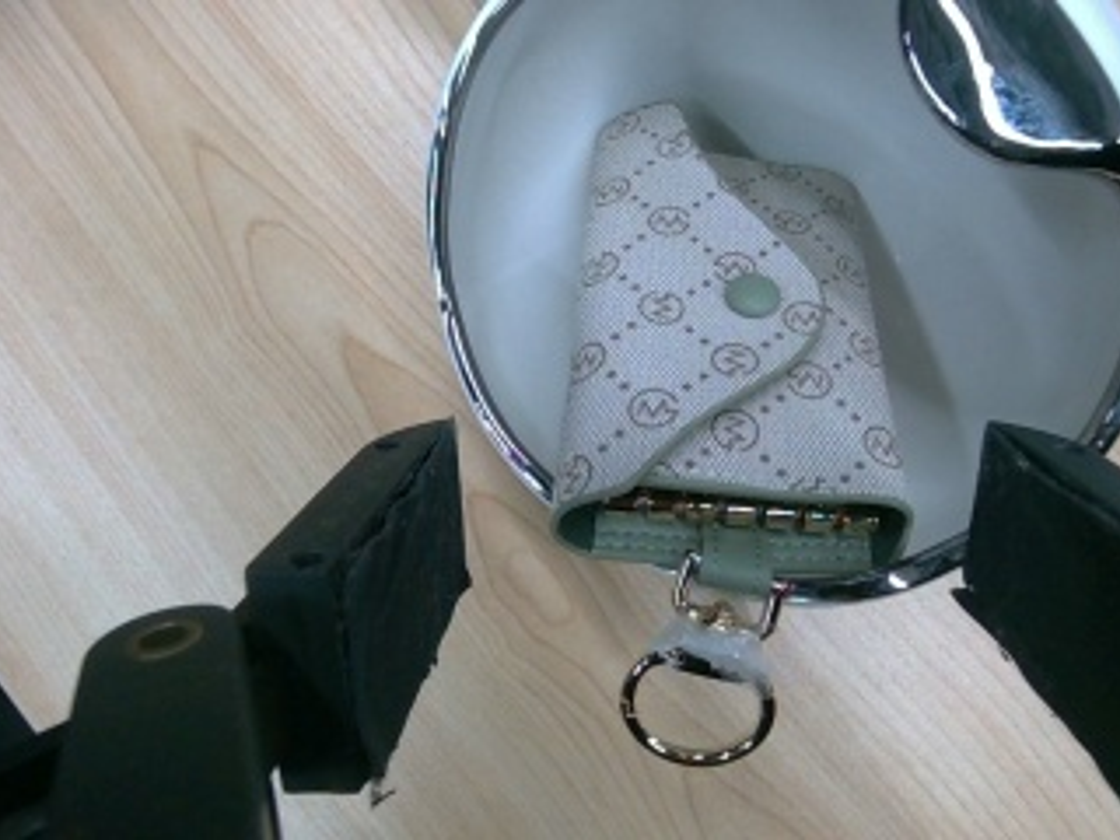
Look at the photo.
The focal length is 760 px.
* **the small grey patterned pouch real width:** 5.8 cm
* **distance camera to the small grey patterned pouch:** 13.1 cm
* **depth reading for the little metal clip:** 13.3 cm
